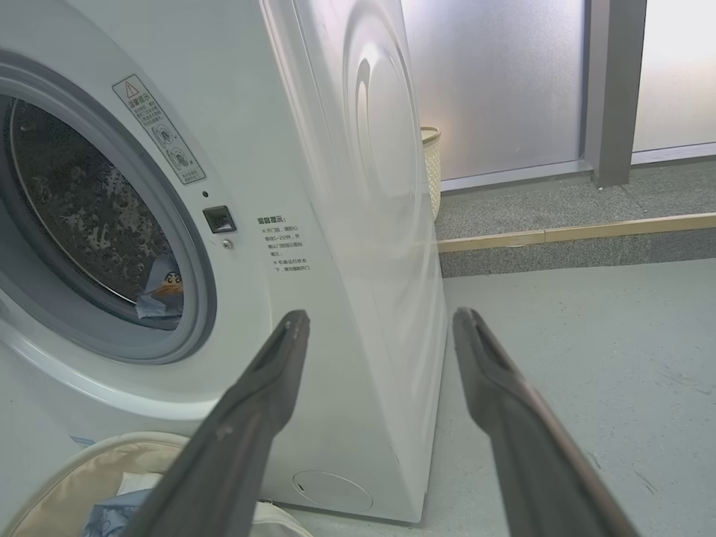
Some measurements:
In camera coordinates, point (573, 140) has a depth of 39.3 in.
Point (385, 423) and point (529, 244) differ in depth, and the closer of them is point (385, 423).
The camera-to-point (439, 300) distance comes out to 27.0 in.
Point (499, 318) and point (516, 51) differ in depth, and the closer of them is point (499, 318).
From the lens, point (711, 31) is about 30.2 in away.
